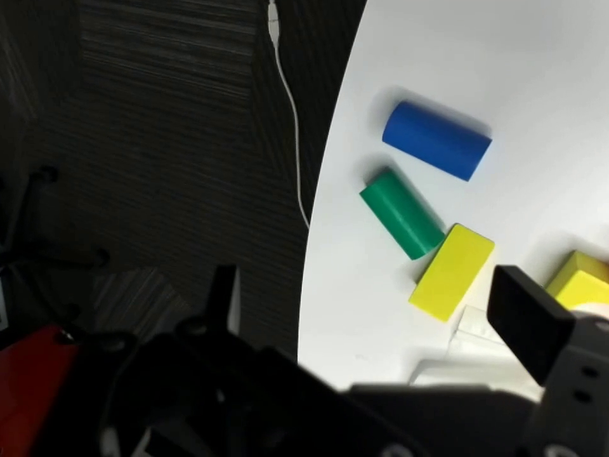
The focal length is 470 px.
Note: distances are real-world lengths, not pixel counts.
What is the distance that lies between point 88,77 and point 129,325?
886mm

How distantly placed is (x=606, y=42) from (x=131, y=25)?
1.25m

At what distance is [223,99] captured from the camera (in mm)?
1200

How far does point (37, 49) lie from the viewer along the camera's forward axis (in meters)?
1.44

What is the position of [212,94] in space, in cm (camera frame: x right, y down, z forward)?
(-24.3, -35.3, 121.0)

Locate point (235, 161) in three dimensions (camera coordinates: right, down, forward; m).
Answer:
(-0.188, -0.182, 1.256)

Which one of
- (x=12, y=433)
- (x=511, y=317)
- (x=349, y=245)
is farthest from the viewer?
(x=12, y=433)

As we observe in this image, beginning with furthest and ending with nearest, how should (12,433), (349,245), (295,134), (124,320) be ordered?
(124,320) → (12,433) → (295,134) → (349,245)

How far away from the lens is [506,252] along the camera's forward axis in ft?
1.08

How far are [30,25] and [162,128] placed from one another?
57.8 centimetres

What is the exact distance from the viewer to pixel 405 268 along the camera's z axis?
0.36 meters

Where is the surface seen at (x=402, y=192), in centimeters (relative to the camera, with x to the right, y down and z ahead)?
(6.6, -2.4, 31.9)

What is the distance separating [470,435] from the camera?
8.6cm

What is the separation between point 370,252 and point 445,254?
0.06 m

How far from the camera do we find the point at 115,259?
161.4cm

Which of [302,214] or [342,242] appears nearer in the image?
[342,242]

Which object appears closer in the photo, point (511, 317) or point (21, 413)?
point (511, 317)

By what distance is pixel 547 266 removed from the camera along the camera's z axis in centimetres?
32.0

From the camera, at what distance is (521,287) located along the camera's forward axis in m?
0.14

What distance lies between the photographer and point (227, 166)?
127.4 centimetres

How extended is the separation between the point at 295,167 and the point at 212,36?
385mm

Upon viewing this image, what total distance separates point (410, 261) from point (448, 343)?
7.2cm

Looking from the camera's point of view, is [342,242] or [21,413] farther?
[21,413]
